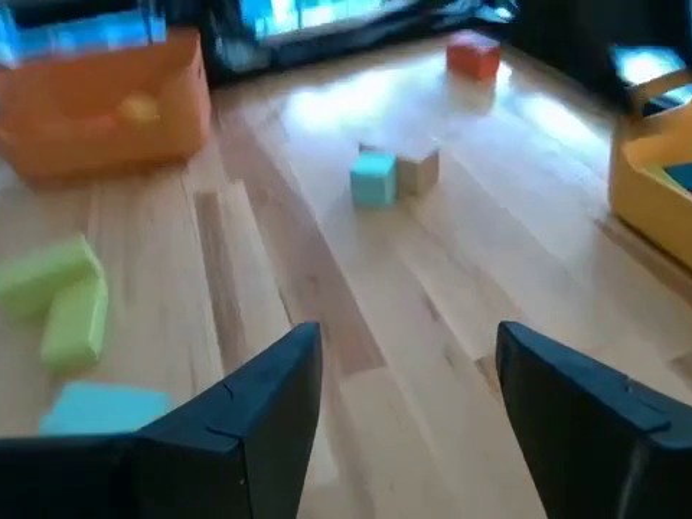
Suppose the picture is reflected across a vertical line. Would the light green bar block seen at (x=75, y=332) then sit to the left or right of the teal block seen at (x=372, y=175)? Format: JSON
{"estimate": "right"}
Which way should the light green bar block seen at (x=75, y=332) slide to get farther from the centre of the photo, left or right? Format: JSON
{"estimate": "left"}
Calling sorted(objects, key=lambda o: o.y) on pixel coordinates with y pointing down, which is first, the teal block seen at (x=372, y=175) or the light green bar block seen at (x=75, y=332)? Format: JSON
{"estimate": "the teal block"}
